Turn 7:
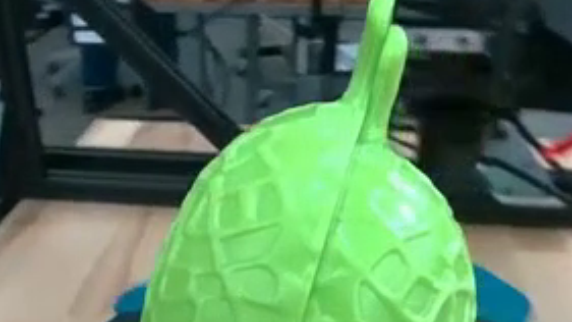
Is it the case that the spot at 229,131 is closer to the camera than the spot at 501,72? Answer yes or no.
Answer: no
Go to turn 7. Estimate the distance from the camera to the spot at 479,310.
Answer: about 355 millimeters
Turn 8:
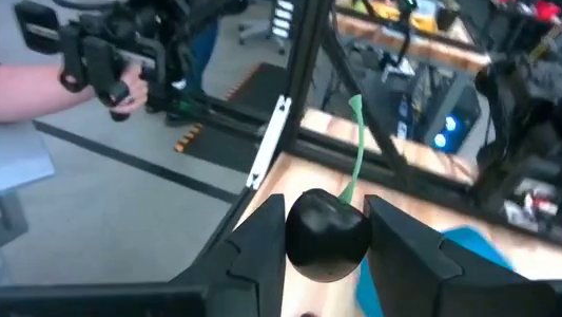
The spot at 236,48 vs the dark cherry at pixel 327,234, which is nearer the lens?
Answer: the dark cherry at pixel 327,234
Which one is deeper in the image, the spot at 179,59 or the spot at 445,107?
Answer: the spot at 445,107
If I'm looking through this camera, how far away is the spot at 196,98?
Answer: about 660 millimeters
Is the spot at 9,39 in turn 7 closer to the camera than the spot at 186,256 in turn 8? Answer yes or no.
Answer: yes
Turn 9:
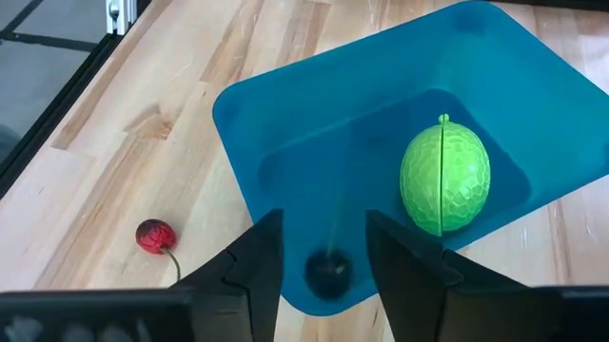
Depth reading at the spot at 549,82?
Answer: about 171 millimeters
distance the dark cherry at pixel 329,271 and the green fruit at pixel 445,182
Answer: about 82 millimeters
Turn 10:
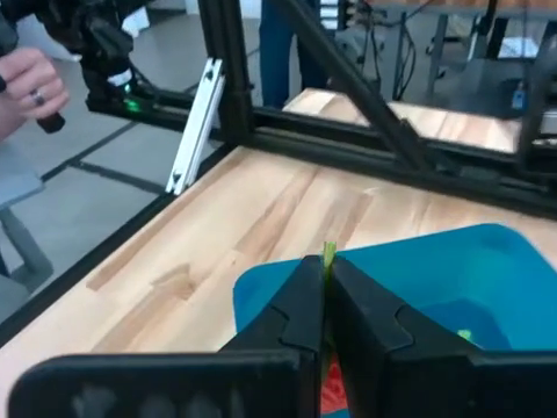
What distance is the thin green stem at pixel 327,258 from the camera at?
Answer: about 102 millimeters
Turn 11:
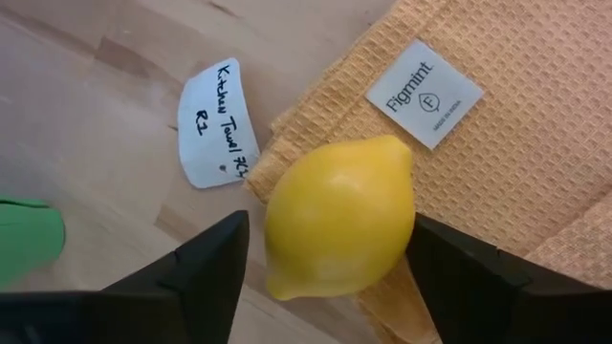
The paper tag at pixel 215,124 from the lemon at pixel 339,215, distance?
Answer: about 67 millimeters
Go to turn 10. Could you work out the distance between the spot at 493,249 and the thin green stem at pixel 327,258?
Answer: about 191 millimeters
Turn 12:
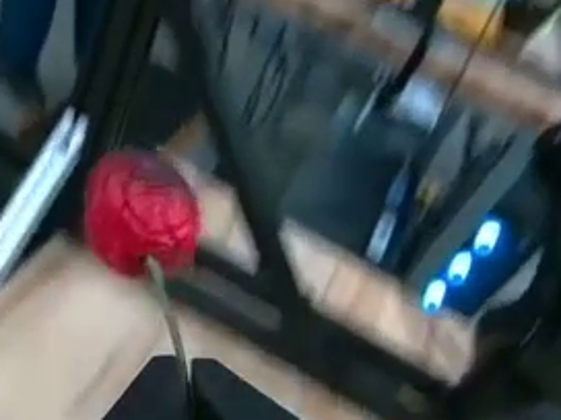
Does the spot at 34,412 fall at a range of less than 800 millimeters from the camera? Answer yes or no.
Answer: yes
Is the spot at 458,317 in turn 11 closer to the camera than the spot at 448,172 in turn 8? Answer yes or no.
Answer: yes
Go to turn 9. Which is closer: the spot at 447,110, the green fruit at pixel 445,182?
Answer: the green fruit at pixel 445,182
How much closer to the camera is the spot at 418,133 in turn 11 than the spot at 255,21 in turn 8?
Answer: 3418 millimeters
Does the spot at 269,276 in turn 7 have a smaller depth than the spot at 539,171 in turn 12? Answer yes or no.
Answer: yes
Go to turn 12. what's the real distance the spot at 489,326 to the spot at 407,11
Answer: about 1094 millimeters
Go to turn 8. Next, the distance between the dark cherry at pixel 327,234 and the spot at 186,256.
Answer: about 1396 millimeters
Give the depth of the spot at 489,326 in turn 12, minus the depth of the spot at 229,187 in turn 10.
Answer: 107 millimeters
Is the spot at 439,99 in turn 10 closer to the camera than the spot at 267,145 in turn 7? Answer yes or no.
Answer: no
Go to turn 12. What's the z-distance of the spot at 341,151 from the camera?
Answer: about 2521 millimeters
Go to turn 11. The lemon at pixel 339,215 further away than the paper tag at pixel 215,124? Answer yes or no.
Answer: no
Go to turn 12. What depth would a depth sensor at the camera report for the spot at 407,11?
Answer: about 1489 millimeters
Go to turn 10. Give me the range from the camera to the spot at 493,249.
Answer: about 242 millimeters
